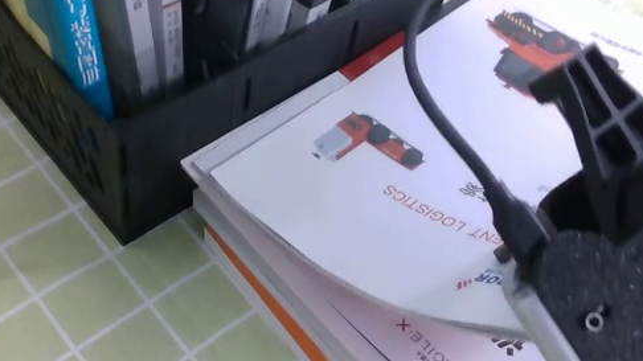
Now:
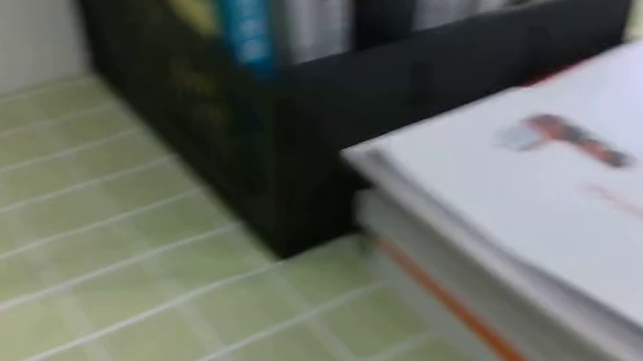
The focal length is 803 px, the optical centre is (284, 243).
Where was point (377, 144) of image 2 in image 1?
[209, 162]
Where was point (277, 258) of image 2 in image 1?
[121, 243]
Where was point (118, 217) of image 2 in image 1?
out of view
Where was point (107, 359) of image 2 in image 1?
out of view
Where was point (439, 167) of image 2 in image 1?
[259, 188]
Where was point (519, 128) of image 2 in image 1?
[330, 136]
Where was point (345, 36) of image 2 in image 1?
[174, 34]
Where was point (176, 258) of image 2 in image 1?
[29, 248]
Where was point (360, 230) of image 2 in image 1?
[197, 207]
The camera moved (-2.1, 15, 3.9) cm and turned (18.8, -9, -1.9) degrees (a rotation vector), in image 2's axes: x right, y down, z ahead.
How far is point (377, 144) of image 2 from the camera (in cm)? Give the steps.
Match in image 1: (209, 162)
Lens distortion: small
Corrected for the turn = (209, 162) rotated by (-18.8, 9, 1.9) degrees = (335, 429)
Shift in y = 429 - 144 = 285 px
Pixels from centre = 429 - 243 = 186 px
Depth = (focal length * move down - pixels from centre * move ahead) / shift = (803 * 15 - 186 * 3.9) / 285 = (12045 - 725.4) / 285 = 11319.6 / 285 = 39.7 cm
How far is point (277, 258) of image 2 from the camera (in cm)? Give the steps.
Match in image 1: (121, 243)
Lens distortion: small
Corrected for the turn = (121, 243) rotated by (-18.8, 9, 1.9) degrees = (241, 510)
Shift in y = 510 - 258 = 252 px
Pixels from centre = 510 - 243 = 267 px
Depth = (focal length * move down - pixels from centre * move ahead) / shift = (803 * 15 - 267 * 3.9) / 252 = (12045 - 1041.3) / 252 = 11003.7 / 252 = 43.7 cm
